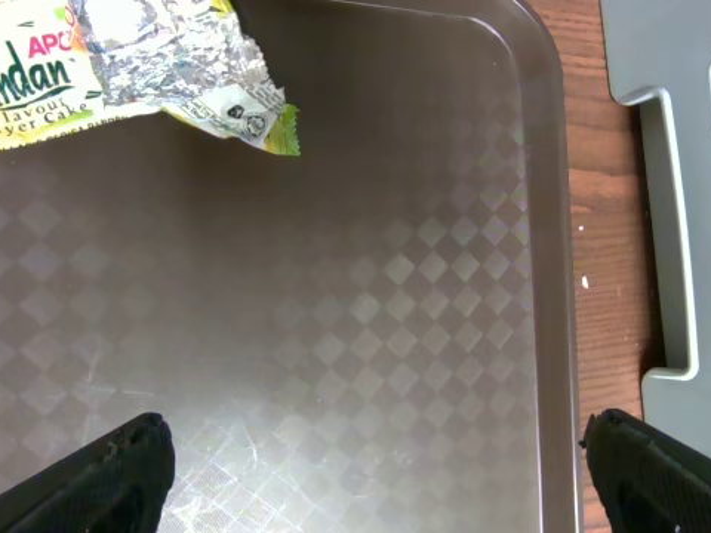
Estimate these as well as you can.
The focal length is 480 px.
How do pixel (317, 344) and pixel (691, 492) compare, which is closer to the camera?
pixel (691, 492)
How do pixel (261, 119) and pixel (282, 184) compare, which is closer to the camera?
pixel (261, 119)
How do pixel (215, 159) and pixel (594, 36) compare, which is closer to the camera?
pixel (215, 159)
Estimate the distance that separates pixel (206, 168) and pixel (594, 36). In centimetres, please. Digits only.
22.8
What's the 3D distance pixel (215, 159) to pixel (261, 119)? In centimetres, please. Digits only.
4.9
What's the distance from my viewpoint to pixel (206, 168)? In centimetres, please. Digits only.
21.3
